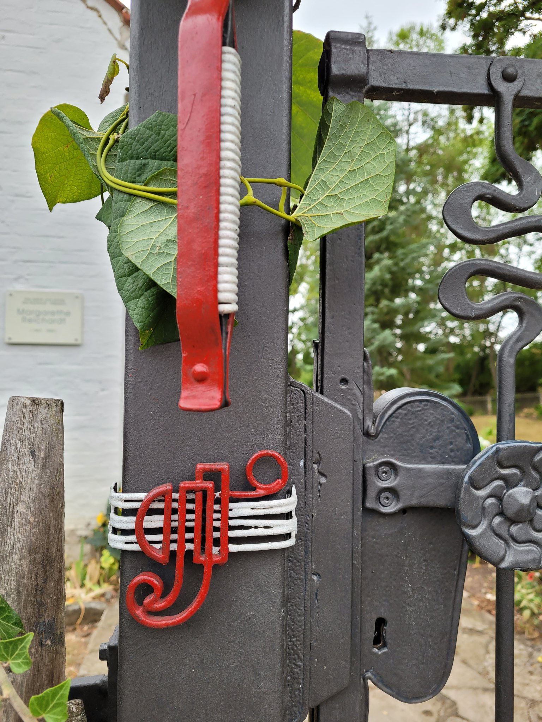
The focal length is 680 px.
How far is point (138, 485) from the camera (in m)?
0.429
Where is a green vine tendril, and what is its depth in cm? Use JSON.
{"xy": [162, 192], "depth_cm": 39.4}
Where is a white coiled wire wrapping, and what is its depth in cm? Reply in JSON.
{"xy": [229, 181], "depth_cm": 36.2}
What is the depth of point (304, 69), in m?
0.523
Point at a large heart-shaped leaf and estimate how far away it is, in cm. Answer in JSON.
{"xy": [305, 104], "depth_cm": 53.0}
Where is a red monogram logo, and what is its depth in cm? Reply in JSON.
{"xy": [198, 554], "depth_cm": 41.4}
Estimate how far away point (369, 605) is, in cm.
49.5
